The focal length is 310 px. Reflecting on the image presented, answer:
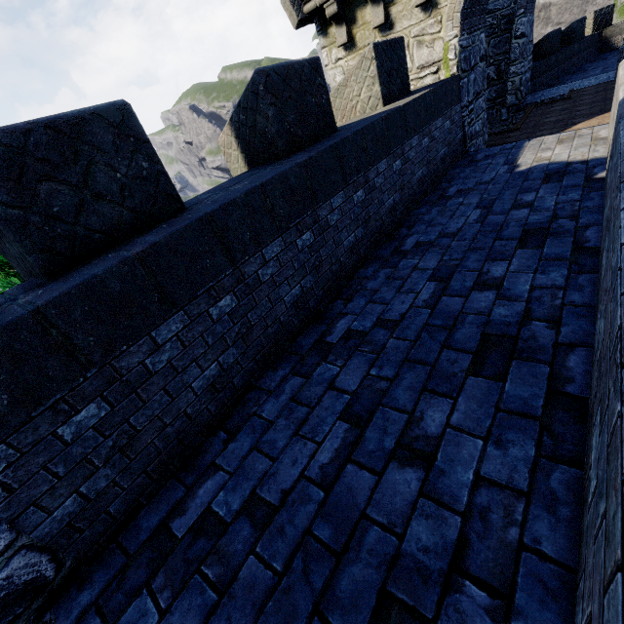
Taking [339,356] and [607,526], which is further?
[339,356]

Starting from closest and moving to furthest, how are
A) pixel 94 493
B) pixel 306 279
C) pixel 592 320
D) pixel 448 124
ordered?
1. pixel 94 493
2. pixel 592 320
3. pixel 306 279
4. pixel 448 124

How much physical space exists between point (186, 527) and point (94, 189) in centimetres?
273

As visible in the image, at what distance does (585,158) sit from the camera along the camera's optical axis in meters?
5.25

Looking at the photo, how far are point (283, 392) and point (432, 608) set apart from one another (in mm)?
1871

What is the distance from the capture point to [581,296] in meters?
2.81

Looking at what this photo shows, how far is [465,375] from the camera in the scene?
2.56 metres

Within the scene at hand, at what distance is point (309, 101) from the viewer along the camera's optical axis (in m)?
4.33

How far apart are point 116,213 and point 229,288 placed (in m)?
1.14

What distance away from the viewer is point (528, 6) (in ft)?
37.1

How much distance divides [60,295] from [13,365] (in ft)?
1.54

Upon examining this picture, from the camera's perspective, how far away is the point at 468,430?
218 centimetres

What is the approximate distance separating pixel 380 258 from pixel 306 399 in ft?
8.62

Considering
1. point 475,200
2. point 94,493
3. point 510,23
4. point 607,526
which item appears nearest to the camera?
point 607,526

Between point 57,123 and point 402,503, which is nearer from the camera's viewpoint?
point 402,503

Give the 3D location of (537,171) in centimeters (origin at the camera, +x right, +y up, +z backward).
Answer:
(392, 244, -541)

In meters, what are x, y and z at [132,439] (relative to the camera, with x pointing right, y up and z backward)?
(-1.39, -0.98, -2.40)

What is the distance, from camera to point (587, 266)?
10.3 ft

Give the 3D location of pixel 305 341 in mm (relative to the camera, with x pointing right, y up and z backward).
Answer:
(-73, -342, -3590)

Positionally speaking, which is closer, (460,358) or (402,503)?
(402,503)

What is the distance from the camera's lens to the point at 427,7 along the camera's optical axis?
6629mm

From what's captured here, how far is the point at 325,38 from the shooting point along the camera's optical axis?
8.08m

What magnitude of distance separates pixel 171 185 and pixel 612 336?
11.3ft
